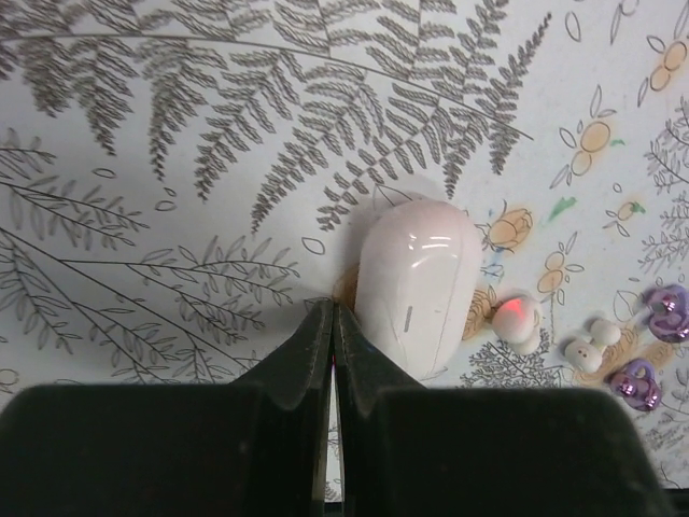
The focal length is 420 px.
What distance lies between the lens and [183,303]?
0.437ft

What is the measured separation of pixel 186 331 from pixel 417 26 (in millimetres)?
115

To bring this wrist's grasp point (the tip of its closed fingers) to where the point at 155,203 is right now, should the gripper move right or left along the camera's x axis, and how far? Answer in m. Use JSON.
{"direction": "left", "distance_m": 0.049}

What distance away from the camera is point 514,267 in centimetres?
17.1

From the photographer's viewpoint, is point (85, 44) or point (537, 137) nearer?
point (85, 44)

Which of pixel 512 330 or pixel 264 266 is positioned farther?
pixel 512 330

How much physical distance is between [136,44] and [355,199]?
72 mm

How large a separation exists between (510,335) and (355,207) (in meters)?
0.086

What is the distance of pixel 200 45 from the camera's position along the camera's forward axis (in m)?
0.103

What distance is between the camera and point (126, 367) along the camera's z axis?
0.138 metres

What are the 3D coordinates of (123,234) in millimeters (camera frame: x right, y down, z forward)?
(-60, -8, 118)

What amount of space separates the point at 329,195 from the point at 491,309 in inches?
3.60

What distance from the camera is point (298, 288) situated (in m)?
0.144

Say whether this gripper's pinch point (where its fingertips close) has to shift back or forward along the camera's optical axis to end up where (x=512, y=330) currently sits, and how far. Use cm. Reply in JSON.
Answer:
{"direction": "forward", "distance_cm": 1.9}

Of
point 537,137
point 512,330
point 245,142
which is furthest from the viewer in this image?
point 512,330

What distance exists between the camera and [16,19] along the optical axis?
90 mm

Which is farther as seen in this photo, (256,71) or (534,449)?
(256,71)

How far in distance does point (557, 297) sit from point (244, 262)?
5.49 inches

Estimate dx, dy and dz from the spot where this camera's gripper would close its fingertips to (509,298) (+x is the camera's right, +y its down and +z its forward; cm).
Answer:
(7.5, -0.3, 2.9)

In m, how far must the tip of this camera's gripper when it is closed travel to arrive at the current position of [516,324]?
0.076

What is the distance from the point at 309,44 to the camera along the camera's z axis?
0.361ft

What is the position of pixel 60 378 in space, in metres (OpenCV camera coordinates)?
(-0.087, 0.037, 0.132)

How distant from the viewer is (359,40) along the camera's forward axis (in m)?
0.113

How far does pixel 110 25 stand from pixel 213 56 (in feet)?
0.076

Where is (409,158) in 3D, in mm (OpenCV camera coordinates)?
(23, -33, 134)

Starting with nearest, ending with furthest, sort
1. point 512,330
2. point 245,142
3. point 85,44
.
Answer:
point 85,44, point 245,142, point 512,330

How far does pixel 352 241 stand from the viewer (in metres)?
0.142
